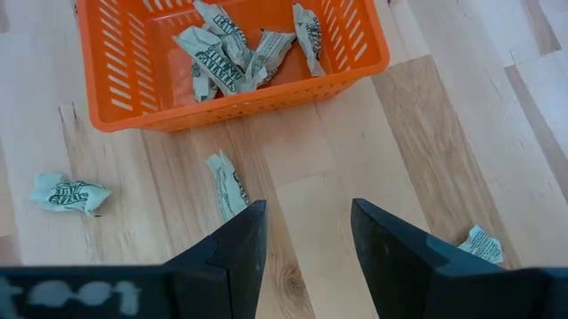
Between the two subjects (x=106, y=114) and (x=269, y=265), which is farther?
(x=269, y=265)

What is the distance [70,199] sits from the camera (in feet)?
0.609

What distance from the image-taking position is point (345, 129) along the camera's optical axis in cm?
19.7

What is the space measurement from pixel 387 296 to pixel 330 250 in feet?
0.357

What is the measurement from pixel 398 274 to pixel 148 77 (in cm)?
19.4

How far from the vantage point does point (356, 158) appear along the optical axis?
194 millimetres

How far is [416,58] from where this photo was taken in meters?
0.203

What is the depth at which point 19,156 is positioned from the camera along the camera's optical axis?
0.200 metres

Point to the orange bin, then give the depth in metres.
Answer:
(133,120), 0.142 metres

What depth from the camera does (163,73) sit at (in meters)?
0.203

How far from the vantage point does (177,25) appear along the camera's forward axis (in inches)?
8.23

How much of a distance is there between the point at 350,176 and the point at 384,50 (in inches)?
3.23

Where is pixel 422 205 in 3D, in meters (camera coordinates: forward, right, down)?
(0.188, 0.089, 0.028)

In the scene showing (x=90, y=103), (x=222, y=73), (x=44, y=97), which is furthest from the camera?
(x=44, y=97)

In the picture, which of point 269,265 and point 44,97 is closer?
point 269,265

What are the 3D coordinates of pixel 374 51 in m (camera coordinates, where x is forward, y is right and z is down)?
(0.148, 0.046, -0.057)

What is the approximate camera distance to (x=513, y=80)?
198 millimetres

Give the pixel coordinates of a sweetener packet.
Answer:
[229,184]

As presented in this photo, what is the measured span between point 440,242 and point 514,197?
16.2cm
